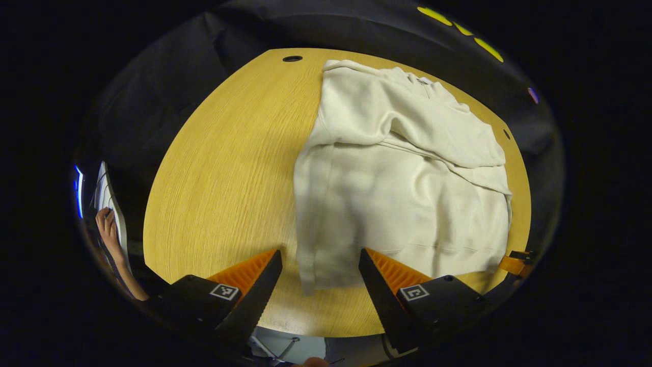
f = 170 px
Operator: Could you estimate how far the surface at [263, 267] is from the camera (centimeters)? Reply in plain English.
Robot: The range from the camera to the surface at [263, 267] is 10.9 centimeters.
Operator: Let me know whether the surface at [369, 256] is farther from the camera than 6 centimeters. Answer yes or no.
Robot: yes
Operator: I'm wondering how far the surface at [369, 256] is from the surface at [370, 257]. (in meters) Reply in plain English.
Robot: Taking depth into account, the surface at [370, 257] and the surface at [369, 256] are 0.003 meters apart.
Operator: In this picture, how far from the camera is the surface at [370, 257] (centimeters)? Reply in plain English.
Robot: Relative to the camera, the surface at [370, 257] sits at a depth of 12.6 centimeters.
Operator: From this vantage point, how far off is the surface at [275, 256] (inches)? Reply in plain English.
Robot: The camera sees the surface at [275, 256] at a depth of 5.3 inches.
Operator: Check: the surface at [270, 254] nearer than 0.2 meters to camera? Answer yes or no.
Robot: yes
